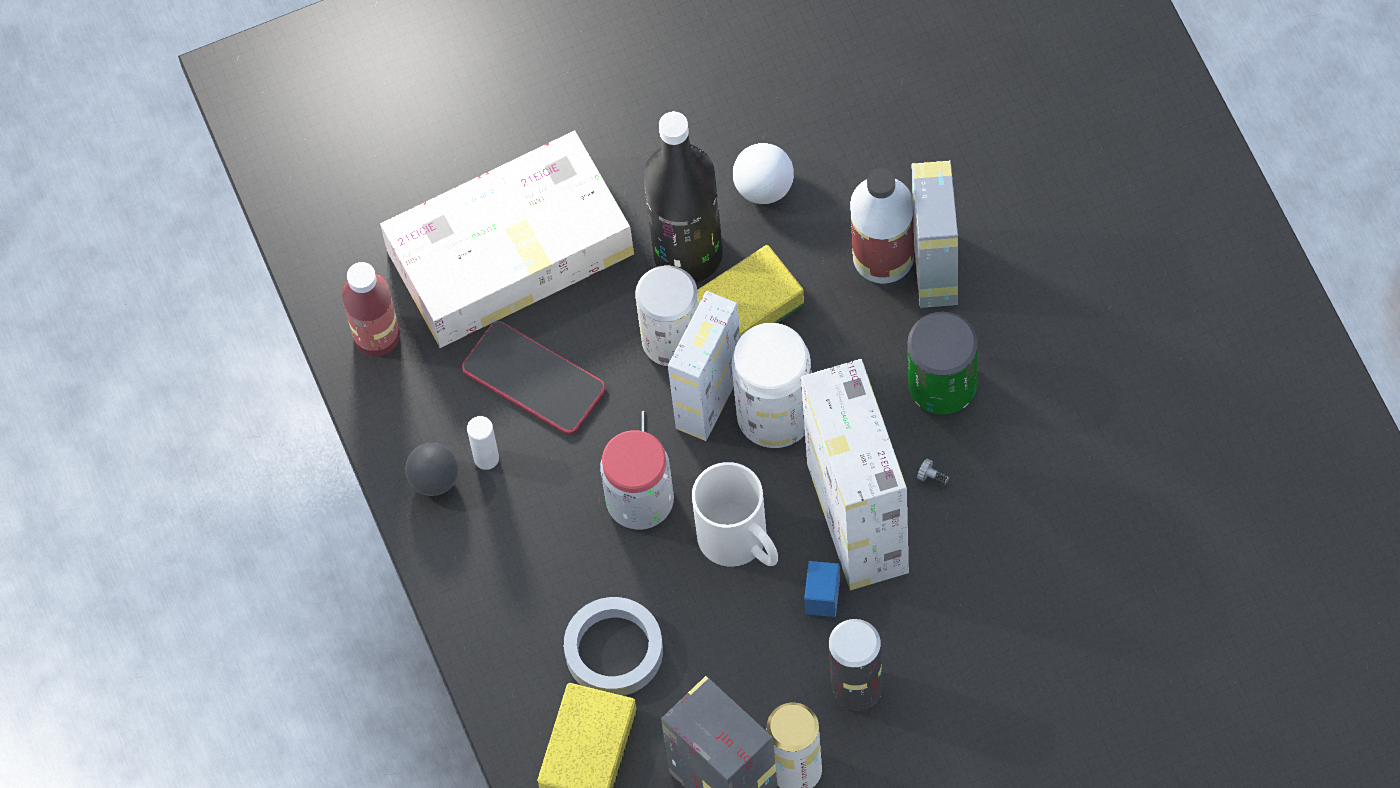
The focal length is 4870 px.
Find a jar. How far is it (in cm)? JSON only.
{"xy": [770, 384], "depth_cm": 508.8}
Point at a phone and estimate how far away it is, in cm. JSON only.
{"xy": [533, 377], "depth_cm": 526.5}
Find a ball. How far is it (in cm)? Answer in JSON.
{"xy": [763, 173], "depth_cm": 529.2}
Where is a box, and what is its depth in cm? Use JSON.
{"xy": [717, 742], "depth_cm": 491.6}
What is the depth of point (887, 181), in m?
5.15
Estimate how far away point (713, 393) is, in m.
5.18
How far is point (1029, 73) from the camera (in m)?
5.40
